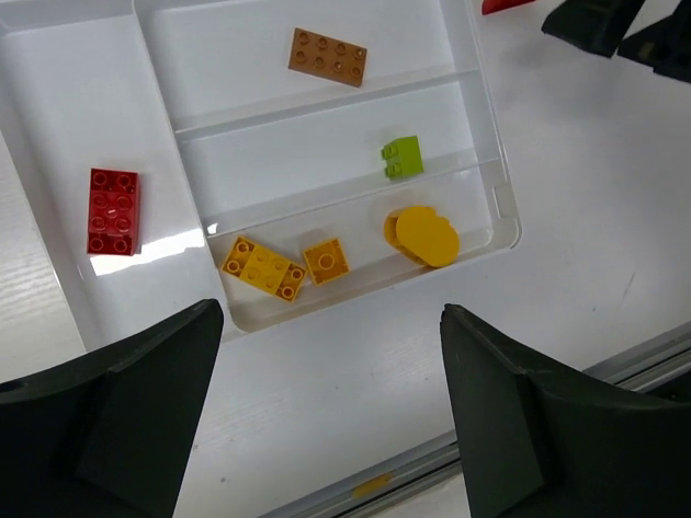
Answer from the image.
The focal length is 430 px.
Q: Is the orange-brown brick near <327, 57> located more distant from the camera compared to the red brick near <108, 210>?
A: Yes
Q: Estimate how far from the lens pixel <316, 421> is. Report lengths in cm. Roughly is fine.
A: Roughly 39 cm from the viewpoint.
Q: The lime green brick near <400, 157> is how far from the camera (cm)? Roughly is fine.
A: Around 36 cm.
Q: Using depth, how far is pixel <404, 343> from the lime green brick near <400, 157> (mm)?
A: About 171 mm.
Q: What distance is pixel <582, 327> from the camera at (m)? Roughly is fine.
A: About 0.46 m.
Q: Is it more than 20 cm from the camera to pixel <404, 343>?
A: Yes
